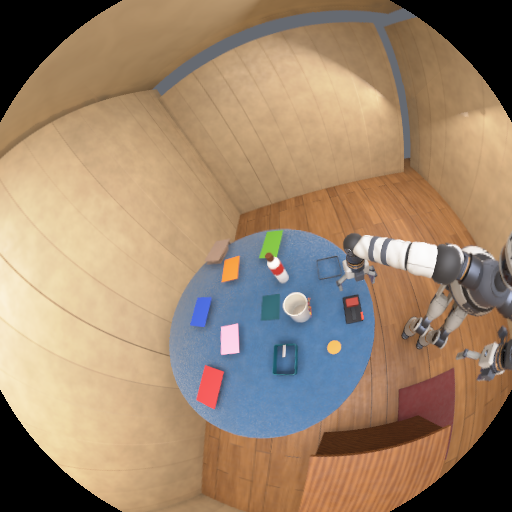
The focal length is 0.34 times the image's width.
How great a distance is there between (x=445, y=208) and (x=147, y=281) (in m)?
3.309

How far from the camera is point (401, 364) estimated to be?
804mm

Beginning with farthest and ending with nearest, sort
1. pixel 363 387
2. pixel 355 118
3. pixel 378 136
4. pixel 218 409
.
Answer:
pixel 378 136 > pixel 355 118 > pixel 363 387 > pixel 218 409

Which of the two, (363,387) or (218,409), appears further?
(363,387)

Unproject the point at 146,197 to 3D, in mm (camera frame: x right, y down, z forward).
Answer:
(-953, -509, 1248)

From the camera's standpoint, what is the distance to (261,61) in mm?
1035

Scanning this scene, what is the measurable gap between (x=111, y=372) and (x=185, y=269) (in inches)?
44.21

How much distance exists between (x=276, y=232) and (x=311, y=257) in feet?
1.028

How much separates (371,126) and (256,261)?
2.298 metres

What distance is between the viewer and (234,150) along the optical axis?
6.631ft

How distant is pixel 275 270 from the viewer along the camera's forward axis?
0.819 m

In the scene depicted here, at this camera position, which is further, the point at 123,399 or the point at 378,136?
the point at 378,136

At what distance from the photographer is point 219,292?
1083 mm

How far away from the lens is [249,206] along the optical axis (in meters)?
2.781

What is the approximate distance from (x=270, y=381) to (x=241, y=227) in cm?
230.2

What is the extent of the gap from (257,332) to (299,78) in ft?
8.012

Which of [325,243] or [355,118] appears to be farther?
[355,118]

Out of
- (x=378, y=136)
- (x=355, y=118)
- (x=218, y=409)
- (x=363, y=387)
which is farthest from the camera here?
(x=378, y=136)

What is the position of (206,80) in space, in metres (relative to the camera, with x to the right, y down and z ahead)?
(-0.577, -2.046, 1.224)

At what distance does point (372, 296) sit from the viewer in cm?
125.2

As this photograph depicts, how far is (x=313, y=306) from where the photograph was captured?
765 millimetres

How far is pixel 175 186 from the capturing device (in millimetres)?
1606

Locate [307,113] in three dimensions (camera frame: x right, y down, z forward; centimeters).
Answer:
(61.6, -170.4, 152.5)
